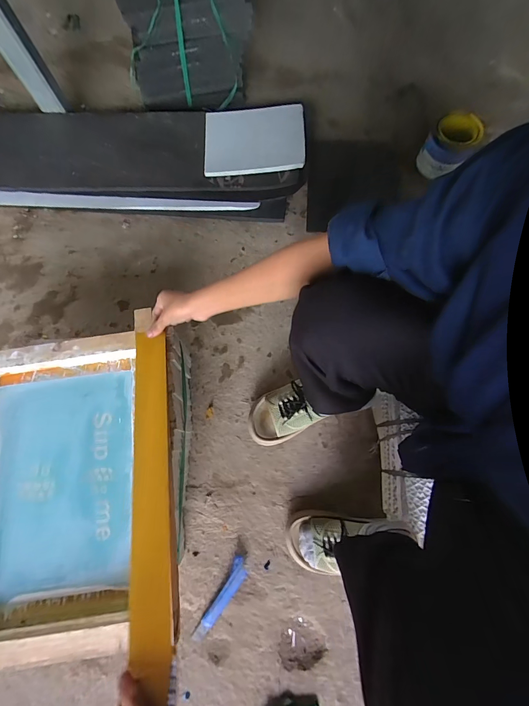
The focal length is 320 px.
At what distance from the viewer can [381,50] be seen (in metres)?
1.08

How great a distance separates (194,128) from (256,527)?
3.189ft

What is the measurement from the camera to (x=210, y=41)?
0.83m

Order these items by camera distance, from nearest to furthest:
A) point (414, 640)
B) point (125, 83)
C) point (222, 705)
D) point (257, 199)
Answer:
point (414, 640) < point (222, 705) < point (257, 199) < point (125, 83)

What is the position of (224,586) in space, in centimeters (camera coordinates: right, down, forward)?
(-7.4, 43.7, 60.3)

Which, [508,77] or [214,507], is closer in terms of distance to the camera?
[214,507]

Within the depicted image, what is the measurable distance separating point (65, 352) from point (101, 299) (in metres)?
0.25

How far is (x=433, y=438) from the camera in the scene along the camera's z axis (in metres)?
0.43

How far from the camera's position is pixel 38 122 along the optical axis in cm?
85.7

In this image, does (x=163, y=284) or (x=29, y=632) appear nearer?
(x=29, y=632)

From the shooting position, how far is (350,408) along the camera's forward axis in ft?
1.93

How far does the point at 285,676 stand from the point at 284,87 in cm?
143.0

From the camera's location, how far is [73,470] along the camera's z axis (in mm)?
544

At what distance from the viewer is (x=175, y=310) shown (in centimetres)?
46.7

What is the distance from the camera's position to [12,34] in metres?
0.71

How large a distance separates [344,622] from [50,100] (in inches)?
54.76

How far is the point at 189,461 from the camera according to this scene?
680 mm

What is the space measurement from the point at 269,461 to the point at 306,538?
15.7 cm

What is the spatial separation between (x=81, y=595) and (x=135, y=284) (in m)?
0.61

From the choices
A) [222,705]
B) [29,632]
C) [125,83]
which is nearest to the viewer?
[29,632]

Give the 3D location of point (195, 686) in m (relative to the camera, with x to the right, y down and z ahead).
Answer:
(-0.123, 0.595, 0.575)

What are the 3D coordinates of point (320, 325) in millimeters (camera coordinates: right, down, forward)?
(57, -28, 329)

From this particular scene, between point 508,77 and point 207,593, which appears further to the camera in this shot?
point 508,77
